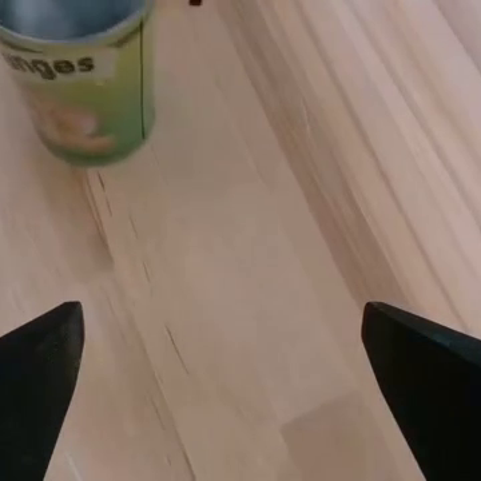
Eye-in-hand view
the olive-labelled silver-topped can at (x=75, y=42) left/right of gripper: left
the olive-labelled silver-topped can at (x=75, y=42) offset above or below gripper aim (wrist camera) (inches): 3 up
the olive-labelled silver-topped can at (x=75, y=42) camera distance (inches): 6
